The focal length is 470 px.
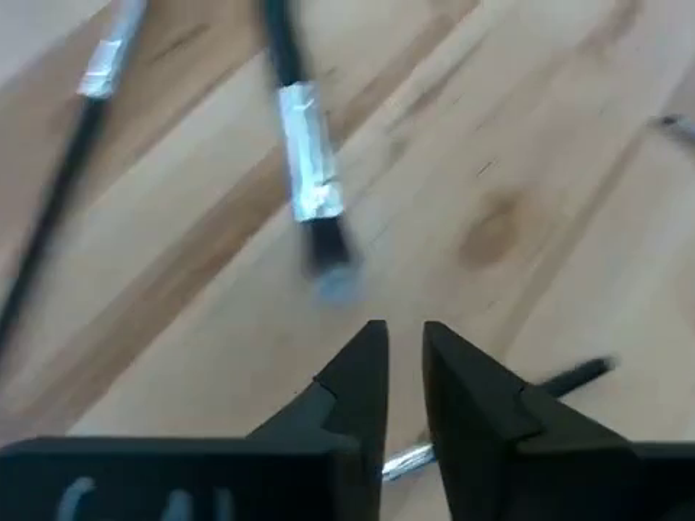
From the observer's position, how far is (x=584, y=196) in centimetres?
19.0

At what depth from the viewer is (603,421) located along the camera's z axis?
0.586 feet

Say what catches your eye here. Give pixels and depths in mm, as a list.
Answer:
- silver-ferruled brush (297,138): 167 mm

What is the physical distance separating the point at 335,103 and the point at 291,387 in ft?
0.333

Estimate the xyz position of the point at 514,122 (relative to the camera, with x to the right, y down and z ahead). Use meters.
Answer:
(0.068, -0.056, 0.188)

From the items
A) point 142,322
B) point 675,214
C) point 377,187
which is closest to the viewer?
point 142,322

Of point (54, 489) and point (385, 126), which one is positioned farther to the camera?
point (385, 126)

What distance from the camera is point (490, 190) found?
0.181 m

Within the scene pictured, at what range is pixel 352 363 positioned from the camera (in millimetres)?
80

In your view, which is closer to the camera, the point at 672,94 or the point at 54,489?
the point at 54,489

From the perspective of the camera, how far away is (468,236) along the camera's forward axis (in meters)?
0.176

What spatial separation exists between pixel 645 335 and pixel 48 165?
22.8 centimetres

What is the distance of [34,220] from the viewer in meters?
0.146

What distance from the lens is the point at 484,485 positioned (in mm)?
67

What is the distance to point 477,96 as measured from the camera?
0.185m

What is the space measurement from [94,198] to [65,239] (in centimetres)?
1.5

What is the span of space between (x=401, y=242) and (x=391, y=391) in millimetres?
53

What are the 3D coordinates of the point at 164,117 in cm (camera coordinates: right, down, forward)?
(-6.0, -4.7, 15.8)
